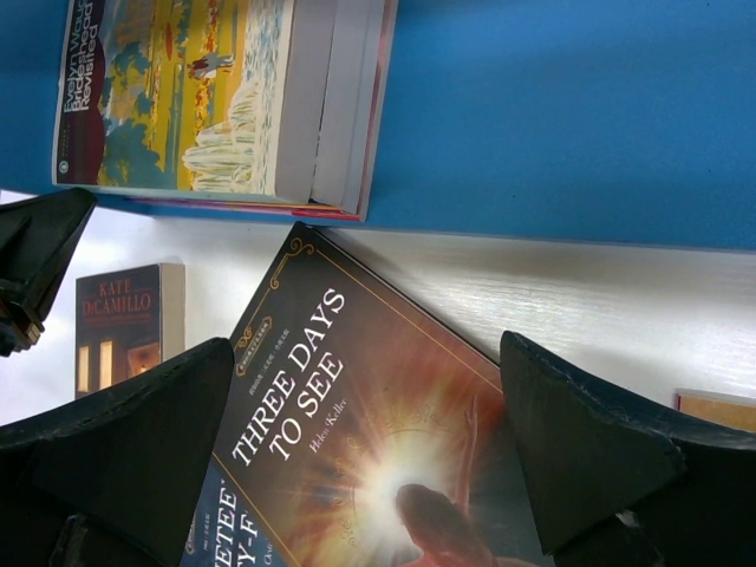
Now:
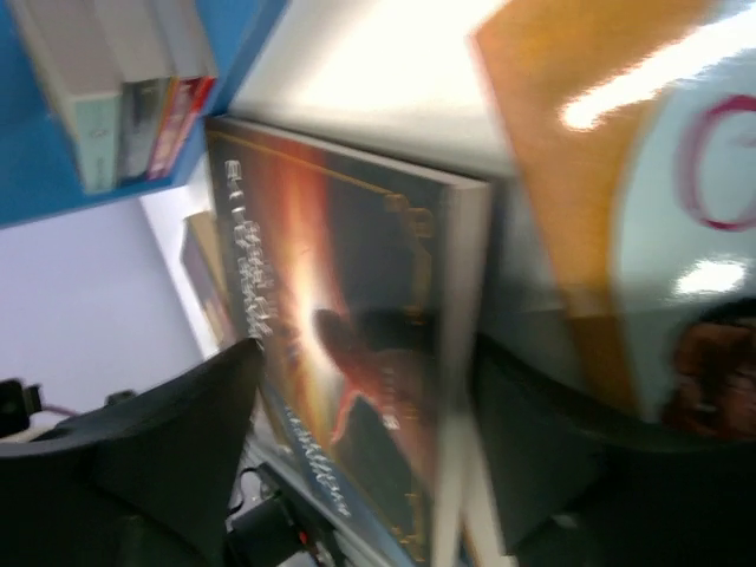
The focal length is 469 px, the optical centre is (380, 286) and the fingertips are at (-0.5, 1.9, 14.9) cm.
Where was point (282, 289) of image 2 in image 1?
[354, 437]
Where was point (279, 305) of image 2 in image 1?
[334, 445]
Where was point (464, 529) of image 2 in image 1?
out of view
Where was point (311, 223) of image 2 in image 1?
[453, 416]
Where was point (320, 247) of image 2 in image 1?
[458, 442]
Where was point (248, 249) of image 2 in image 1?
[308, 373]
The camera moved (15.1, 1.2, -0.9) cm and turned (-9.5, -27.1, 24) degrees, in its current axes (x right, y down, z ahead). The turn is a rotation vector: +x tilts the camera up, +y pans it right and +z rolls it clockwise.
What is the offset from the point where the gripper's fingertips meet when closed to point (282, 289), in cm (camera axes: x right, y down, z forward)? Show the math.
In image 1: (354, 437)
Lens distortion: small
Without the rotation = (354, 437) rotated by (9.5, 27.1, -24) degrees = (634, 317)
Parallax in x = 634 - 282 = 352 px
Pixels from centre = 634 - 380 = 254 px
Depth = (focal length * move right - pixels from centre * move ahead) / parallax = (469 * 15.1 - 254 * (-0.9)) / 352 = (7081.9 - (-228.6)) / 352 = 7310.5 / 352 = 20.8 cm
Right of the camera = (x - centre x) * depth / focal length = (282 - 380) * 20.8 / 469 = -4.3 cm
Down from the camera = (y - centre y) * depth / focal length = (289 - 286) * 20.8 / 469 = 0.1 cm
Offset = (right, down, depth) - fingertips = (-4.3, 0.1, 20.8) - (-0.5, 1.9, 14.9) = (-3.8, -1.8, 5.9) cm
Is that point where the fingertips would close? no
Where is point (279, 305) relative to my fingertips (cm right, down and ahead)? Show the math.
In image 1: (334, 445)
Lens distortion: small
Without the rotation = (334, 445) rotated by (9.5, 27.1, -24) degrees = (614, 331)
Parallax in x = 614 - 279 = 335 px
Pixels from centre = 614 - 380 = 234 px
Depth = (focal length * move right - pixels from centre * move ahead) / parallax = (469 * 15.1 - 234 * (-0.9)) / 335 = (7081.9 - (-210.6)) / 335 = 7292.5 / 335 = 21.8 cm
Right of the camera = (x - centre x) * depth / focal length = (279 - 380) * 21.8 / 469 = -4.7 cm
Down from the camera = (y - centre y) * depth / focal length = (305 - 286) * 21.8 / 469 = 0.9 cm
Offset = (right, down, depth) - fingertips = (-4.7, 0.9, 21.8) - (-0.5, 1.9, 14.9) = (-4.2, -1.0, 6.9) cm
Is that point where the fingertips would close? no
